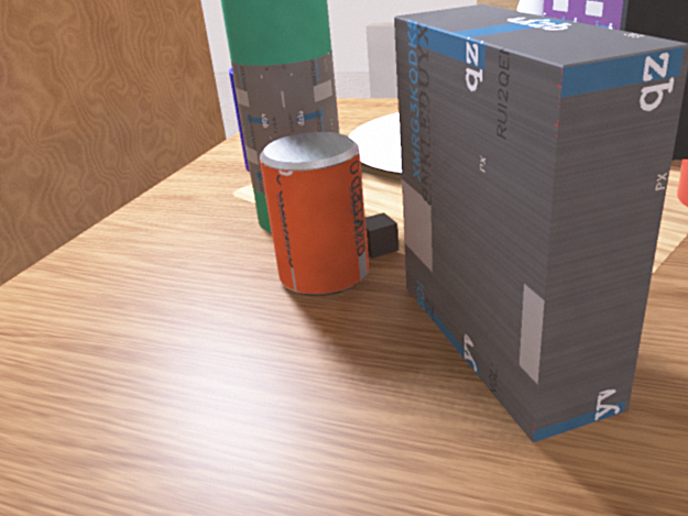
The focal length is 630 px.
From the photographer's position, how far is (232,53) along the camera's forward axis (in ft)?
1.71

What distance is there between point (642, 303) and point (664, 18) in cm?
17.3

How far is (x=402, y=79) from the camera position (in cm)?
39.6

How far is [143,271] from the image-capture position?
54.7cm

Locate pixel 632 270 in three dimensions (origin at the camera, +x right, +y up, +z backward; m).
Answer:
(0.139, -0.006, -0.301)

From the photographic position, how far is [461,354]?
40.4 cm

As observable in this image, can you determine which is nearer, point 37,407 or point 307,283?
point 37,407

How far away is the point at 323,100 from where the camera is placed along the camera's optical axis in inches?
21.04

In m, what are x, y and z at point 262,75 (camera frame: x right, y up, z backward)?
(-0.066, 0.149, -0.511)

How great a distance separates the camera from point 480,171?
32.3cm

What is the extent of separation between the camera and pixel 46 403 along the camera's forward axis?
403 millimetres

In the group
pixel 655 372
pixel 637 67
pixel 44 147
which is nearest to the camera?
pixel 637 67

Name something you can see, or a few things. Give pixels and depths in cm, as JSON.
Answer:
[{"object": "can", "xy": [316, 211], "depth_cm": 44.7}, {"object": "box", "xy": [536, 198], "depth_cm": 27.8}, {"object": "cube", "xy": [381, 234], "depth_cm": 52.4}]

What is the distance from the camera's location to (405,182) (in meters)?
0.43

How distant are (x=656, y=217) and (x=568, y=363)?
8.3 cm

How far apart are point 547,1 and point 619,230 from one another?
1.693 feet

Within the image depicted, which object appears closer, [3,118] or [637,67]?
[637,67]

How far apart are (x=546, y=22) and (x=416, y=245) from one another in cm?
17.1
